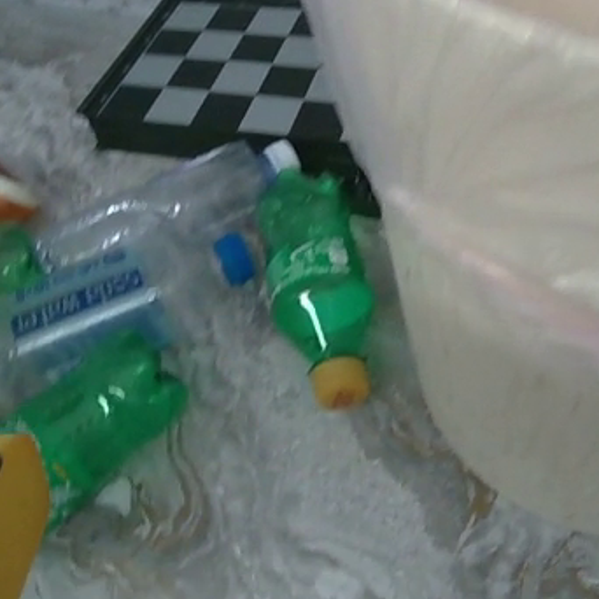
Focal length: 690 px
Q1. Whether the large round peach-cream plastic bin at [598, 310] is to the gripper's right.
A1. Yes

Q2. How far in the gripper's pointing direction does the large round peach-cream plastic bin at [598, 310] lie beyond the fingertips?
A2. About 7.7 cm

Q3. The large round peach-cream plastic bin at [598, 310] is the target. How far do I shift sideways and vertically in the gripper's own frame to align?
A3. Right: 5.7 cm, then down: 2.7 cm

